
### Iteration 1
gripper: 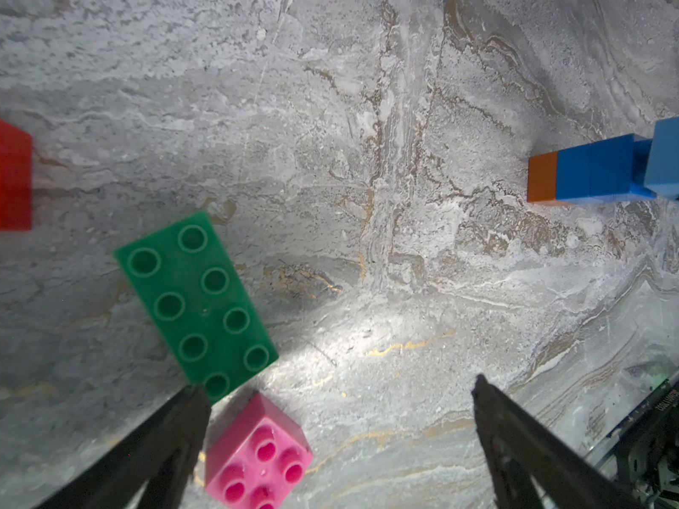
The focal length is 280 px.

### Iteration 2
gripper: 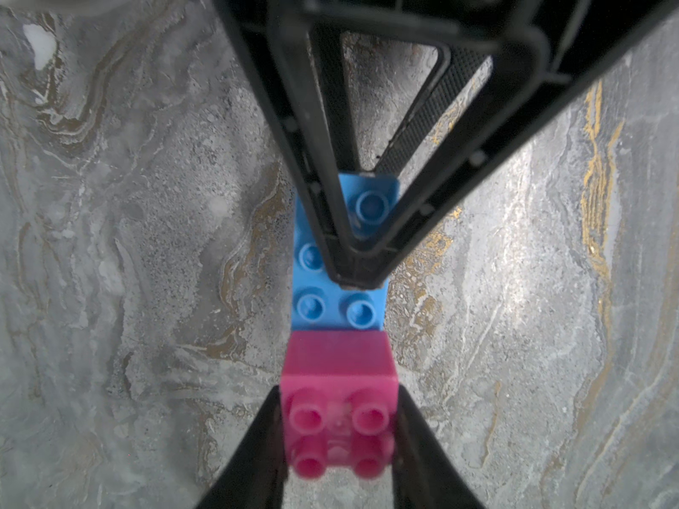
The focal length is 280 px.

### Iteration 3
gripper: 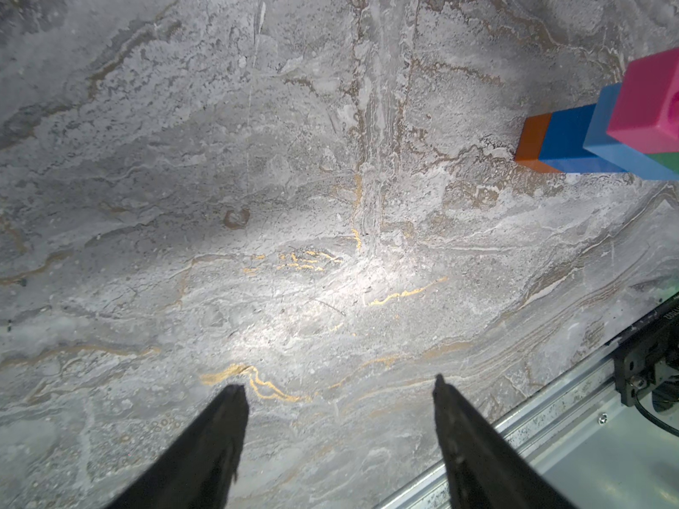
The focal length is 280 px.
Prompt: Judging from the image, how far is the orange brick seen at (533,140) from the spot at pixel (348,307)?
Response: 0.171 m

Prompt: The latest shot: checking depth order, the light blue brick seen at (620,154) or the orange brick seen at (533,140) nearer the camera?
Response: the light blue brick

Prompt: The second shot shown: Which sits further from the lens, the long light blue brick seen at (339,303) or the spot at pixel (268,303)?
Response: the spot at pixel (268,303)

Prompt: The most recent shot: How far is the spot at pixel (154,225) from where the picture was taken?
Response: 0.151 m

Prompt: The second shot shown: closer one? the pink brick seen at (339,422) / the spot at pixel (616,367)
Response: the pink brick seen at (339,422)

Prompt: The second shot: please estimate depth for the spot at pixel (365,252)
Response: 0.078 m

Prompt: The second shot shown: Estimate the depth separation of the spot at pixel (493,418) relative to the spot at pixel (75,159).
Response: 0.026 m

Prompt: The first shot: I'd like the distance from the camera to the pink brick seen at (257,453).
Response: 0.116 m

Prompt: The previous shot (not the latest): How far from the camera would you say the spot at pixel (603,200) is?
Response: 0.148 m

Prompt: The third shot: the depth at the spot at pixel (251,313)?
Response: 0.177 m

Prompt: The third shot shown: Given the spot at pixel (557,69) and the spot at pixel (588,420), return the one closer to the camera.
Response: the spot at pixel (557,69)

